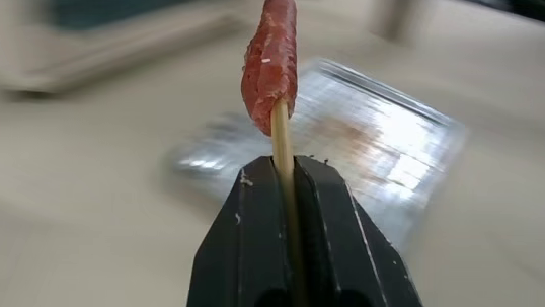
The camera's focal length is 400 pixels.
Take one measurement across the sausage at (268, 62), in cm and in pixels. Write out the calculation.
Actual size ≈ 1.7 cm
Endpoints: (245, 62), (296, 62)
Apparent size = 296 - 245 = 51 px
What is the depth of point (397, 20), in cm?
49.7
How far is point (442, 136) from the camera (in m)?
0.328
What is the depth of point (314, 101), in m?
0.342
